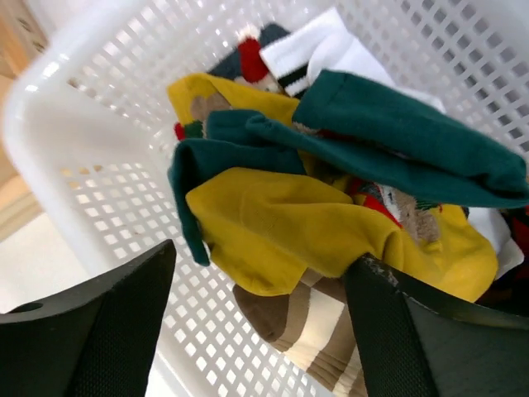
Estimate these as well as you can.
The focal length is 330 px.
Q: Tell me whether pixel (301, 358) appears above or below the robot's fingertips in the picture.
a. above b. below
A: b. below
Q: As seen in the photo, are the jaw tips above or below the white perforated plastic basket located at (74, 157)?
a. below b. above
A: a. below
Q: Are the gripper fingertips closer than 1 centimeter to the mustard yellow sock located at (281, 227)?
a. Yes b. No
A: b. No
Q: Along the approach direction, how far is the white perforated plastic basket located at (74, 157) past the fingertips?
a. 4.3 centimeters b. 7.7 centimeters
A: b. 7.7 centimeters
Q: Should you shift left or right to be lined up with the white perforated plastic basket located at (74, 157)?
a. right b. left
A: b. left
